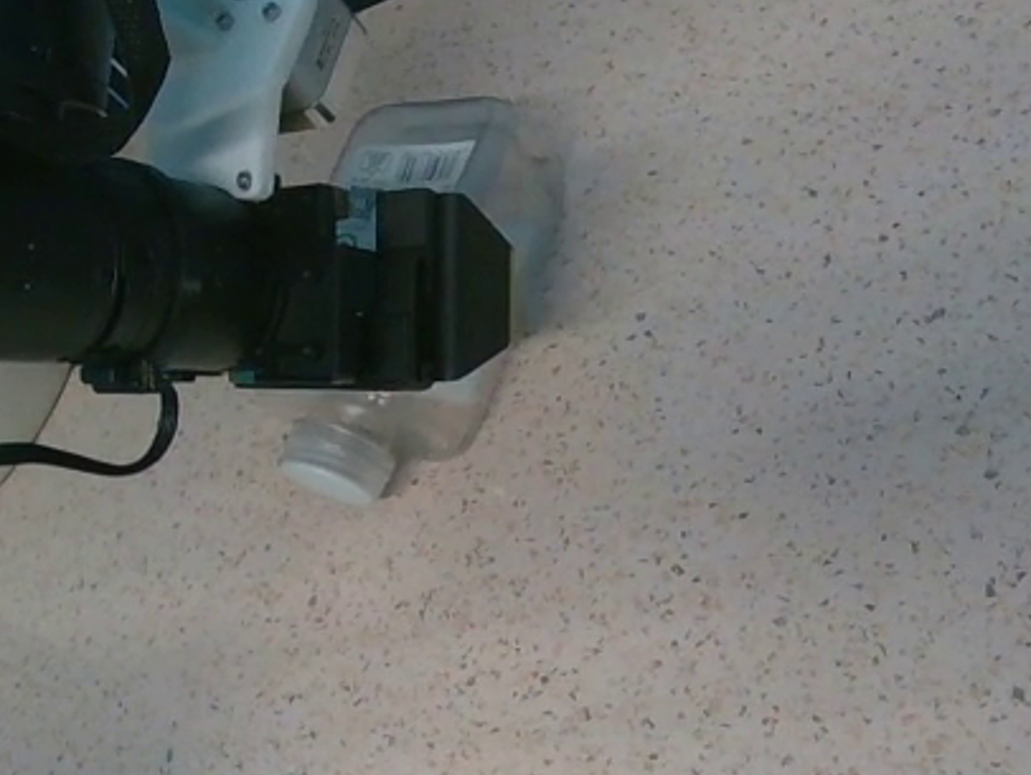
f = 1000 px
<question>Is the white cap located at x=336, y=458's center x pixel coordinate greater than the bottle located at x=509, y=186's?</question>
<answer>No.</answer>
<question>If a scanner swept across the photo starting from its right edge, which would it reach first, the bottle located at x=509, y=186 or the white cap located at x=336, y=458?</question>
<answer>The bottle.</answer>
